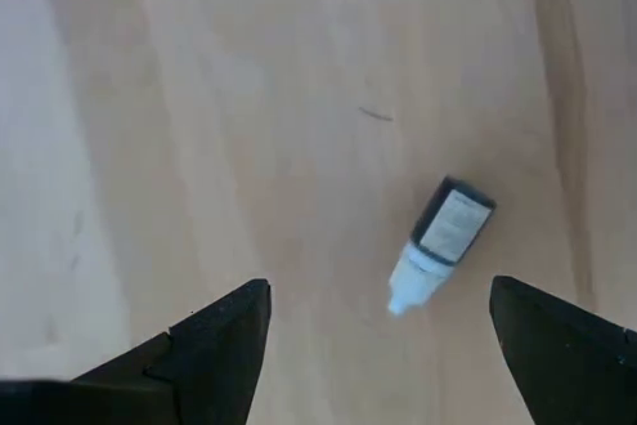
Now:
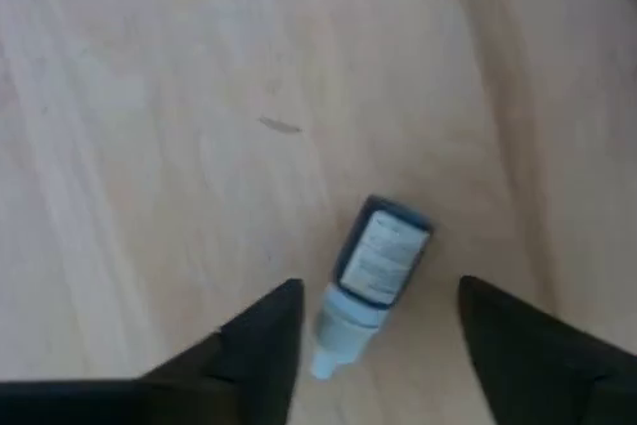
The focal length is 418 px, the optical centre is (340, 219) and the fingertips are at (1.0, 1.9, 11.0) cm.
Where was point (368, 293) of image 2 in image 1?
[439, 252]
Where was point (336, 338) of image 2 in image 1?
[410, 284]
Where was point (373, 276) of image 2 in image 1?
[445, 239]
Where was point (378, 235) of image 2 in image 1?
[452, 208]
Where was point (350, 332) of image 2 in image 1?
[422, 281]
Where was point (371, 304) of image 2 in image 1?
[440, 261]
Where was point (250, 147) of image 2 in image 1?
[348, 132]
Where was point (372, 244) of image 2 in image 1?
[446, 215]
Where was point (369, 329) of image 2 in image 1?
[438, 279]
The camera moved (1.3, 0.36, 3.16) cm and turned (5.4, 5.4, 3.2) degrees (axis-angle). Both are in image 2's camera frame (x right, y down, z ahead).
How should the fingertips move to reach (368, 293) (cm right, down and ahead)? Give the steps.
Match in image 1: (439, 252)
Lens distortion: small
Without the rotation = (439, 252) rotated by (-5.4, -5.4, -3.2) degrees = (402, 287)
Shift in x = 402 − 368 = 34 px
Pixels from centre = 402 − 340 = 62 px
Depth = (focal length × move right − pixels from centre × move ahead) ÷ shift = (418 × 1.3 − 62 × 3.16) ÷ 34 = (543.4 − 195.92) ÷ 34 = 347.48 ÷ 34 = 10.2 cm
Right of the camera = (x − centre x) × depth ÷ focal length = (368 − 340) × 10.2 ÷ 418 = 0.7 cm
Down from the camera = (y − centre y) × depth ÷ focal length = (293 − 219) × 10.2 ÷ 418 = 1.8 cm
Offset = (right, down, depth) − fingertips = (0.7, 1.8, 10.2) − (1.0, 1.9, 11.0) = (-0.3, -0.1, -0.8) cm
Between the fingers? yes
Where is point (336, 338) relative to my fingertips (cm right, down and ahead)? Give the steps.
Match in image 1: (410, 284)
Lens distortion: small
Without the rotation = (410, 284) rotated by (-5.4, -5.4, -3.2) degrees = (376, 321)
Shift in x = 376 − 336 = 40 px
Pixels from centre = 376 − 340 = 36 px
Depth = (focal length × move right − pixels from centre × move ahead) ÷ shift = (418 × 1.3 − 36 × 3.16) ÷ 40 = (543.4 − 113.76) ÷ 40 = 429.64 ÷ 40 = 10.7 cm
Right of the camera = (x − centre x) × depth ÷ focal length = (336 − 340) × 10.7 ÷ 418 = -0.1 cm
Down from the camera = (y − centre y) × depth ÷ focal length = (338 − 219) × 10.7 ÷ 418 = 3.0 cm
Offset = (right, down, depth) − fingertips = (-0.1, 3.0, 10.7) − (1.0, 1.9, 11.0) = (-1.1, 1.1, -0.3) cm
Between the fingers? yes
